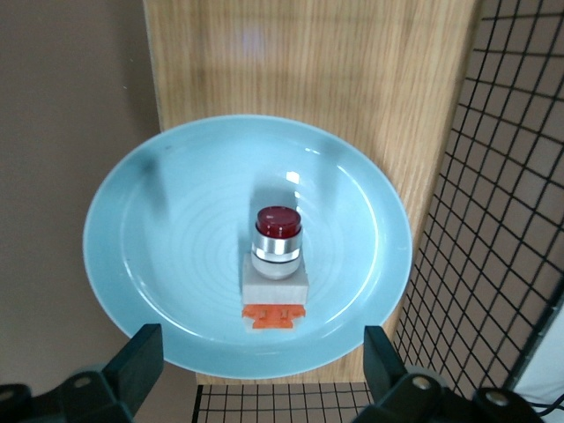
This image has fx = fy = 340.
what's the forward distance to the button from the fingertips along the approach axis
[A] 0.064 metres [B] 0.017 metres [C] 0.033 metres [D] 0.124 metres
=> [B] 0.017 metres
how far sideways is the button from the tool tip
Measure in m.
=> Right: 0.007 metres.
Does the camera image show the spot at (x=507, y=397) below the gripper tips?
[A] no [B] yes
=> [B] yes
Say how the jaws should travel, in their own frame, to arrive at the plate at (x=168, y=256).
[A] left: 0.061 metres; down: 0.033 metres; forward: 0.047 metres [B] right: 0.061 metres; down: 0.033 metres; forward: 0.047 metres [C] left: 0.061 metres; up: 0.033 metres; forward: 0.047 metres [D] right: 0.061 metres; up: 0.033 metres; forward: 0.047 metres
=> [C] left: 0.061 metres; up: 0.033 metres; forward: 0.047 metres
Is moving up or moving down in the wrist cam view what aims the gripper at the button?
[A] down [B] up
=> [B] up
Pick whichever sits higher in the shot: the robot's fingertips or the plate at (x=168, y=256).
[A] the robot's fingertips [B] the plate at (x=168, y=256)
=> [B] the plate at (x=168, y=256)
